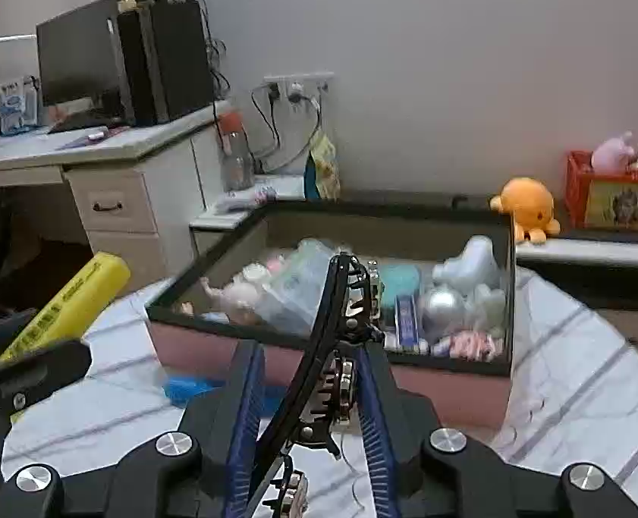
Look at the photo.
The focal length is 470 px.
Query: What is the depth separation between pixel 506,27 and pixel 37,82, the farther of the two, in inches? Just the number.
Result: 24.9
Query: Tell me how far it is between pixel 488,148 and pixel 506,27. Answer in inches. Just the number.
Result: 14.8
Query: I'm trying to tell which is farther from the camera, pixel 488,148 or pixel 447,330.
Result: pixel 488,148
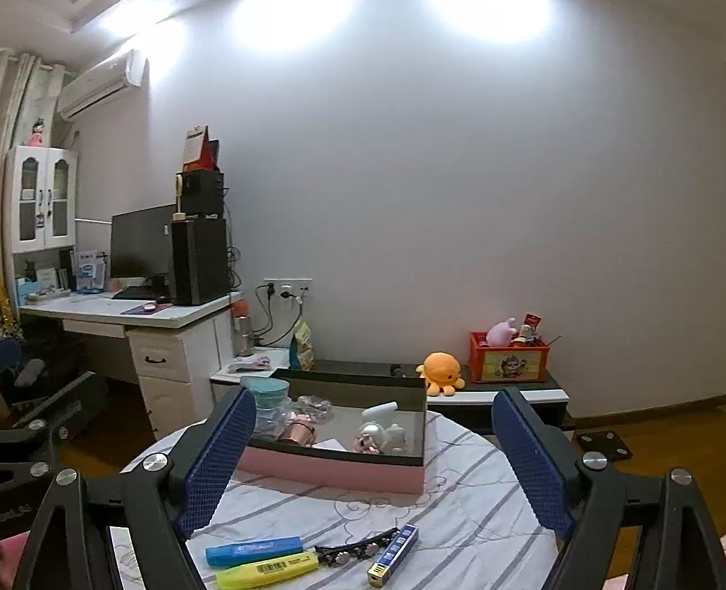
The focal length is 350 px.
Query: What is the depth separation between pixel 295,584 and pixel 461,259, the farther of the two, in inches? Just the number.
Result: 49.3
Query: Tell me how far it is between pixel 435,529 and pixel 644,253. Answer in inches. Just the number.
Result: 69.5
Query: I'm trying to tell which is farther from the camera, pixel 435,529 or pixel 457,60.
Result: pixel 457,60
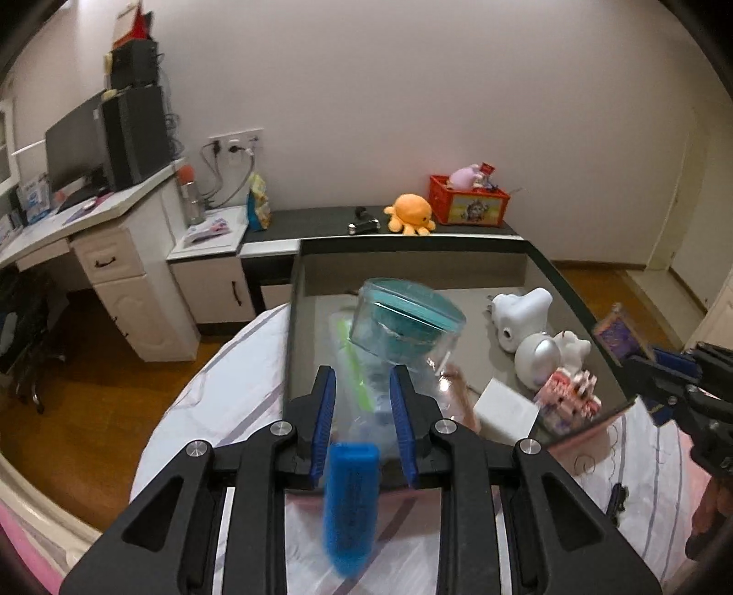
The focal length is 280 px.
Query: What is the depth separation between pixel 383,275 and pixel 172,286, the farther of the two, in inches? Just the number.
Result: 23.7
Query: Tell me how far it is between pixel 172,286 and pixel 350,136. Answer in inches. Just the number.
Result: 36.7
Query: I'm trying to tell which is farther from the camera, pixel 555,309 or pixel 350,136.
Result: pixel 350,136
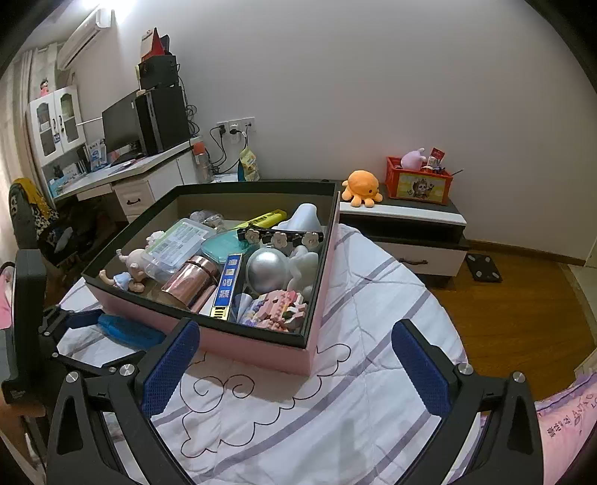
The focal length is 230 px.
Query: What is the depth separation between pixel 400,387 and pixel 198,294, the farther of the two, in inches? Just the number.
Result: 2.1
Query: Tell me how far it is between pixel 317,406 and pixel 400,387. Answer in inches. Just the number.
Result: 2.5
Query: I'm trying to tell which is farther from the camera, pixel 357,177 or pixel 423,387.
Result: pixel 357,177
